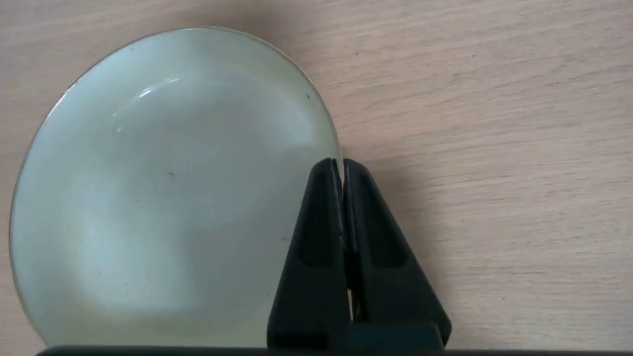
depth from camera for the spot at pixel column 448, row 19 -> 15.2 centimeters
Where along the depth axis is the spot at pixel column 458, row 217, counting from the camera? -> 13.3 centimeters
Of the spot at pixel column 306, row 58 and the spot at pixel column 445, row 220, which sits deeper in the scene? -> the spot at pixel column 306, row 58
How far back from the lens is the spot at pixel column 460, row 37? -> 14.9 centimeters
